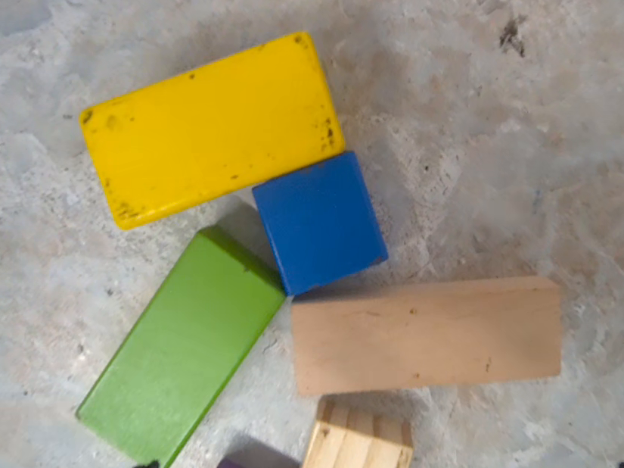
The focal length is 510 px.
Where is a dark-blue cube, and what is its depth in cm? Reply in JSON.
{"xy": [315, 207], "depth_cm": 13.8}
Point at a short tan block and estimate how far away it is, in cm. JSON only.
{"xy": [361, 447], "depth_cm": 14.4}
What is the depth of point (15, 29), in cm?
14.6
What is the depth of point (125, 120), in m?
0.121
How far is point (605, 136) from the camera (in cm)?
15.4
